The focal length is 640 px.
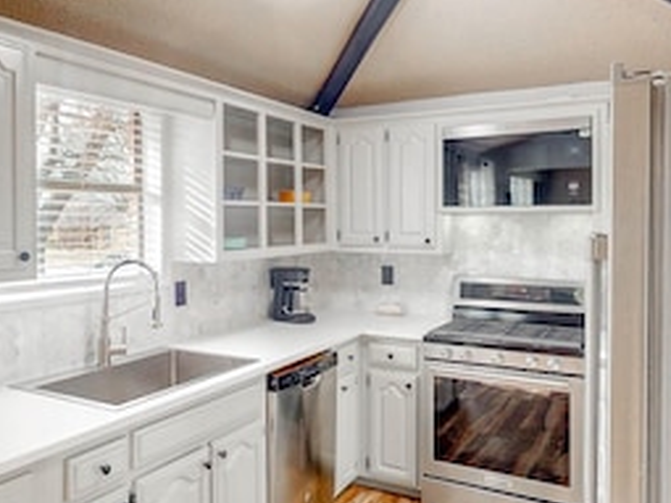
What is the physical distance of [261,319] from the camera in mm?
3627

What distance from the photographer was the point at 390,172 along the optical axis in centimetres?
373

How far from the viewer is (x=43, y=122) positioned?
2.31 m

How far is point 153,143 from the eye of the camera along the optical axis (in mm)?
2842

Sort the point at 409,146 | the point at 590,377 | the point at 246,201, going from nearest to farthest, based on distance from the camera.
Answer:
the point at 590,377, the point at 246,201, the point at 409,146

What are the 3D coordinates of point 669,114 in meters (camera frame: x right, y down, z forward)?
(0.68, -0.29, 1.40)

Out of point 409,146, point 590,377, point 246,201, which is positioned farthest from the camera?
point 409,146

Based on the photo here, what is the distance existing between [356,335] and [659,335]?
2057 millimetres

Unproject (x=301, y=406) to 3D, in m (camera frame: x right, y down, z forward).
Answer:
(-0.17, 0.68, 2.86)

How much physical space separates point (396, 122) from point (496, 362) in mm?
1441

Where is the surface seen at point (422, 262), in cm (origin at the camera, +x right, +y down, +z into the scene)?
(50, 5, 393)

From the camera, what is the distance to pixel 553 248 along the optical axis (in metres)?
3.62

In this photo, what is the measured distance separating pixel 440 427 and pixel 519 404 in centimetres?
41

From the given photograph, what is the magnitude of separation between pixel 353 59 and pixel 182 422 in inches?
84.4

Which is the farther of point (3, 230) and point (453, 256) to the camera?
point (453, 256)

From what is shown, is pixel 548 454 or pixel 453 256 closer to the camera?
pixel 548 454

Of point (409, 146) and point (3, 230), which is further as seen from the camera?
point (409, 146)

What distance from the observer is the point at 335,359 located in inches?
125

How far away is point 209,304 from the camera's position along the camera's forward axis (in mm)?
3203

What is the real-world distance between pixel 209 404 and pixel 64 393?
55 centimetres

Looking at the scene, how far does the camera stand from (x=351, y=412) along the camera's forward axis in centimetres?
342

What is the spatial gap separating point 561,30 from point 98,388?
8.50 feet

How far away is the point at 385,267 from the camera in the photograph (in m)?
4.02
